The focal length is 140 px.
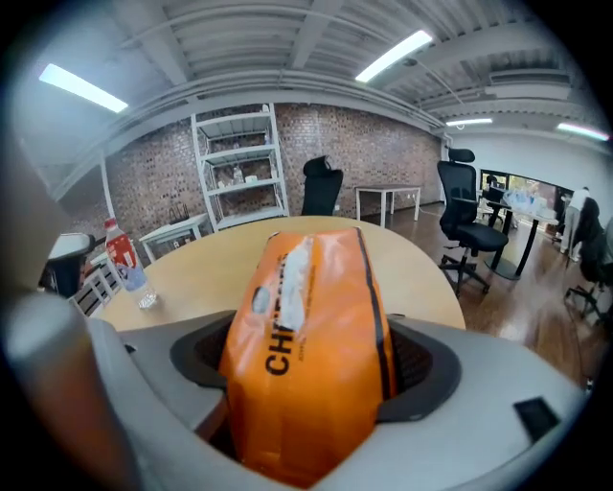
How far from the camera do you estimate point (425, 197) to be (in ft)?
10.988

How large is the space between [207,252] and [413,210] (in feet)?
13.042

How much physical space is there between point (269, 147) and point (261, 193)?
839 mm

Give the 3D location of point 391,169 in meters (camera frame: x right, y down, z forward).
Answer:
(1.873, -1.646, 2.740)

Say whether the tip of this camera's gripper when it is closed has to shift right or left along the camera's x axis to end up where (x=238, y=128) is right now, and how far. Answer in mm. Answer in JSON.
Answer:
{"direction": "left", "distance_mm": 896}

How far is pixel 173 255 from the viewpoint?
0.488 meters

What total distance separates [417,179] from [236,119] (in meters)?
4.088

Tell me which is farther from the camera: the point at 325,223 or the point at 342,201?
the point at 342,201

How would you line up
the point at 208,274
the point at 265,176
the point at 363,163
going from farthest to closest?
1. the point at 363,163
2. the point at 265,176
3. the point at 208,274

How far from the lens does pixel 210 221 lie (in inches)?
77.38

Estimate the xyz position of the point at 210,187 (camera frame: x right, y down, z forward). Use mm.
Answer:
(-1397, -818, 1812)

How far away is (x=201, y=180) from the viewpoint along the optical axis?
134.5 cm

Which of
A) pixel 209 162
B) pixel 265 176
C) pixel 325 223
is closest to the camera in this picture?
pixel 325 223

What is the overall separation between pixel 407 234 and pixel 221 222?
2696 mm

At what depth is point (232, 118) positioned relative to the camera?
1215mm

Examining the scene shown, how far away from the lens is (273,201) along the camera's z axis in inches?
90.87

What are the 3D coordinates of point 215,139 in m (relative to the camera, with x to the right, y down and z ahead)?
(-1.324, -1.528, 1.654)

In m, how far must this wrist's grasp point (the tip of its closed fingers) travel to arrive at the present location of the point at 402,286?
0.207

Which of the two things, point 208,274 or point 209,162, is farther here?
point 209,162

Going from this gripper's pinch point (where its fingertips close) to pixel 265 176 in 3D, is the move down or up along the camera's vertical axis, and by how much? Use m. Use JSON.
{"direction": "up", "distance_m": 1.108}

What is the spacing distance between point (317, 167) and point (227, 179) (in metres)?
1.634

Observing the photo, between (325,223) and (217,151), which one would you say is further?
(217,151)

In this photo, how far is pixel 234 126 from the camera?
142.1cm

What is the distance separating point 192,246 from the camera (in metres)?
0.553

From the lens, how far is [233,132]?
165.3 cm

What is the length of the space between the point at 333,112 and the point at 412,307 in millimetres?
3037

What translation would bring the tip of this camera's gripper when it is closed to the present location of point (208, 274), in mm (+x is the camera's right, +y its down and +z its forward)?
(-246, 27, 224)
